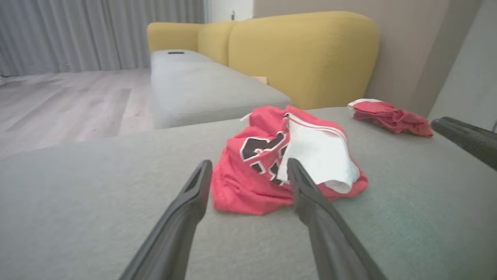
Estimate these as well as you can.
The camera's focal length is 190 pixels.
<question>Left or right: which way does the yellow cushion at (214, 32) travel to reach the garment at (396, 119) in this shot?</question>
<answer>right</answer>
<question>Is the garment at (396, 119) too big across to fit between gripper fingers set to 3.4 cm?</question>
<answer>yes</answer>
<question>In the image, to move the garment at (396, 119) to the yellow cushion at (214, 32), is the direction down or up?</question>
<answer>up</answer>
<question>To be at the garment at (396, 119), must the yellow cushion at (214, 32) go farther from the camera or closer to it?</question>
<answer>closer</answer>
